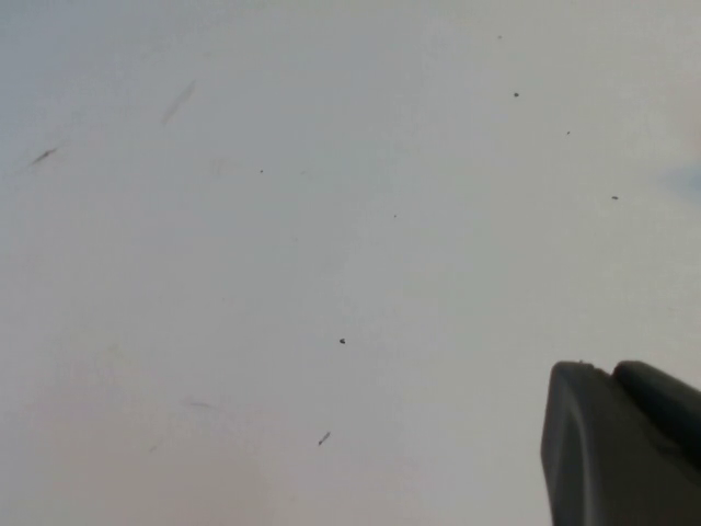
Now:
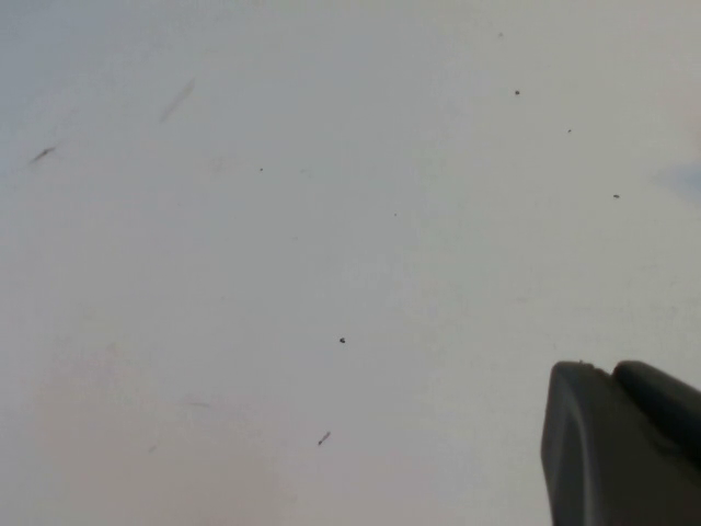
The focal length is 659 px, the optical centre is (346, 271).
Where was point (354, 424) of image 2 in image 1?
[353, 425]
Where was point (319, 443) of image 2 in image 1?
[319, 443]
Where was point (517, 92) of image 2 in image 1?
[516, 95]
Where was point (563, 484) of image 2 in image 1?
on the gripper
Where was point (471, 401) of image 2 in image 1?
[469, 402]
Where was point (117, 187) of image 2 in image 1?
[117, 189]
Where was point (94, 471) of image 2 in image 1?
[95, 473]
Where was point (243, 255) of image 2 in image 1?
[243, 257]
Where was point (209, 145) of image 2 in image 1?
[209, 147]
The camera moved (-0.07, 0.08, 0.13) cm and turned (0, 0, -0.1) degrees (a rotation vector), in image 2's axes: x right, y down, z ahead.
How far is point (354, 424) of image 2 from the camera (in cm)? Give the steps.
Same point in image 1: (353, 425)
Lens distortion: small
With the camera's turn undone = (353, 425) rotated by (0, 0, 0.1) degrees = (353, 425)
Disparity in x = 353 - 354 = -1 px, too small to triangulate
Depth by eye ~ 26.0 cm
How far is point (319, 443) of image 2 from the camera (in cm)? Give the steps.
Same point in image 1: (319, 443)
Lens distortion: small
With the camera's turn undone = (319, 443) rotated by (0, 0, 0.1) degrees = (319, 443)
Disparity in x = 319 - 319 = 0 px, too small to triangulate
Depth by eye ~ 25.7 cm
